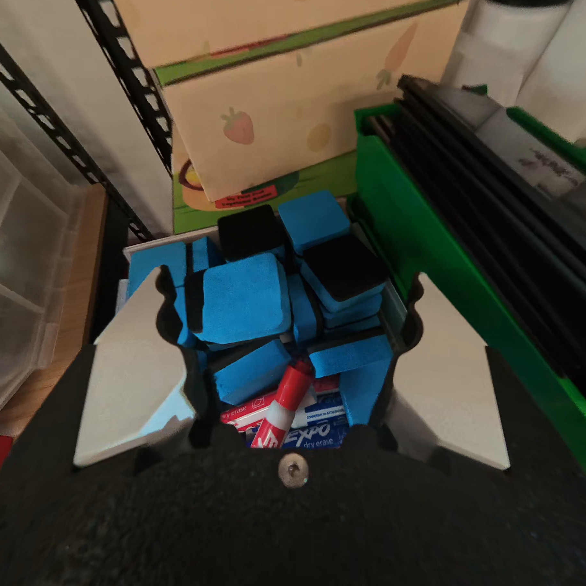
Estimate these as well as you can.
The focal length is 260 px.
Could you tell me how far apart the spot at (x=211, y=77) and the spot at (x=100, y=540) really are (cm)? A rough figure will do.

24

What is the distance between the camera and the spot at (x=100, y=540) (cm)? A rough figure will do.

4

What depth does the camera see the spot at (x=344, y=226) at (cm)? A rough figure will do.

21

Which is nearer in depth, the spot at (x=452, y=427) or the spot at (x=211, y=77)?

spot at (x=452, y=427)

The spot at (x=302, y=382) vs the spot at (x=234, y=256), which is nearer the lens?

spot at (x=302, y=382)

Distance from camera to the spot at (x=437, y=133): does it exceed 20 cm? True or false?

false

